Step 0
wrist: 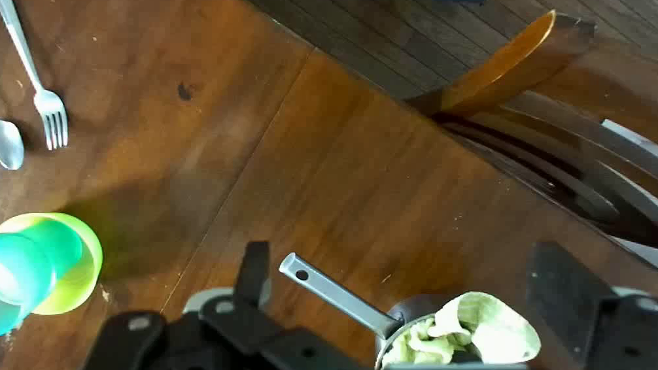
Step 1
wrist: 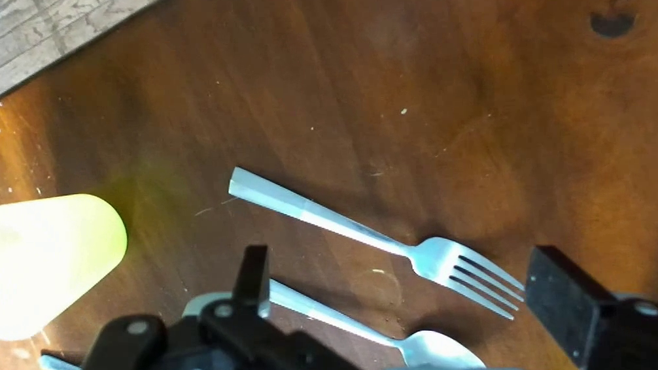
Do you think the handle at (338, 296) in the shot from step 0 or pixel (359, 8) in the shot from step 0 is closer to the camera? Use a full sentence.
Weighing the handle at (338, 296) in the shot from step 0 against pixel (359, 8) in the shot from step 0 for camera distance, the nearer is the handle at (338, 296) in the shot from step 0.
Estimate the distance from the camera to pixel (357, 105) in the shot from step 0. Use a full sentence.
Pixel (357, 105) in the shot from step 0 appears at a camera distance of 543 millimeters.
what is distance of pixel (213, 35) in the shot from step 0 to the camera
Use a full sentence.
The camera sees pixel (213, 35) in the shot from step 0 at a depth of 522 millimeters.
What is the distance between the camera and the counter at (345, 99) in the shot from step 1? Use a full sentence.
From where the picture was taken, the counter at (345, 99) in the shot from step 1 is about 279 millimeters away.
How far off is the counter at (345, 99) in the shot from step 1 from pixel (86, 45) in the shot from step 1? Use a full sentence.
Between pixel (86, 45) in the shot from step 1 and the counter at (345, 99) in the shot from step 1, the distance is 175 millimeters.
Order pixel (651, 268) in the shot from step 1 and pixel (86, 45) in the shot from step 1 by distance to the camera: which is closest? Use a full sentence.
Of pixel (651, 268) in the shot from step 1 and pixel (86, 45) in the shot from step 1, the lower depth value goes to pixel (651, 268) in the shot from step 1.
